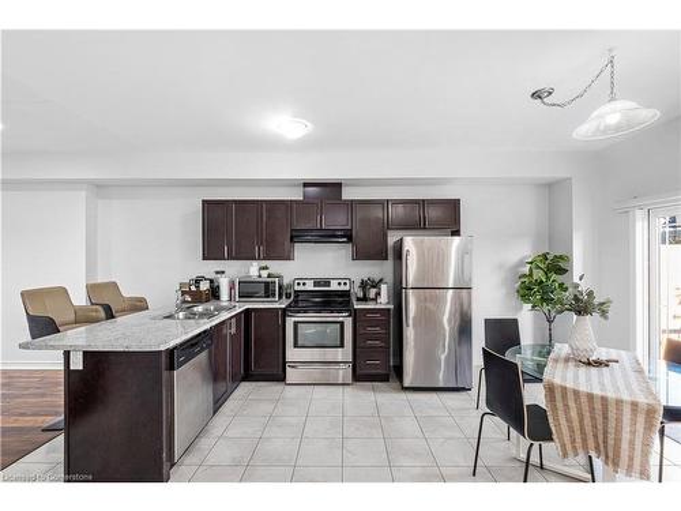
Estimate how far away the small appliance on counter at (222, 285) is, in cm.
433.6
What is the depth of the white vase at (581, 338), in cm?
223.6
